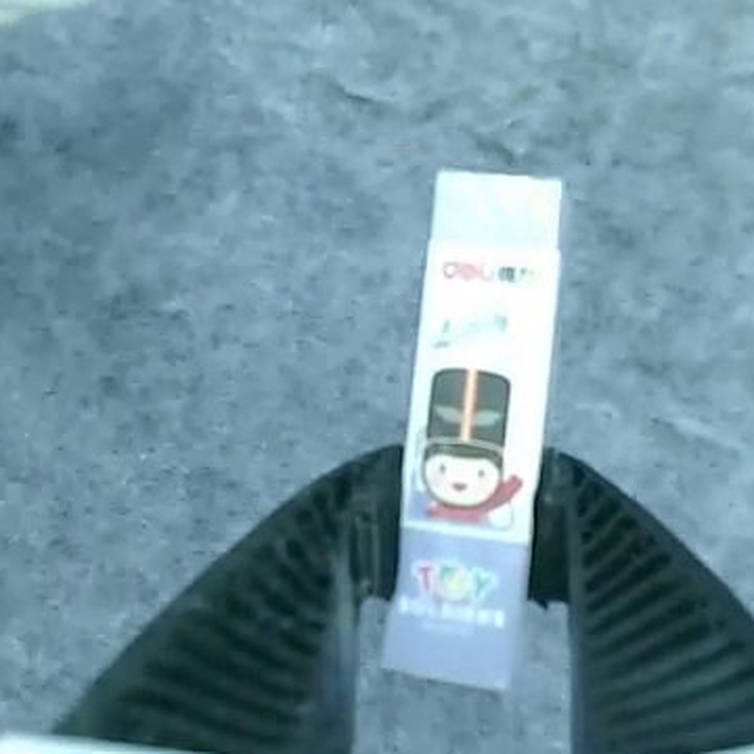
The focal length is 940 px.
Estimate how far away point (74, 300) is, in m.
0.191
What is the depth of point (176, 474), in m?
0.189
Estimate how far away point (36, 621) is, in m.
0.194
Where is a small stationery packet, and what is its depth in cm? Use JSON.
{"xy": [489, 365], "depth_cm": 12.0}
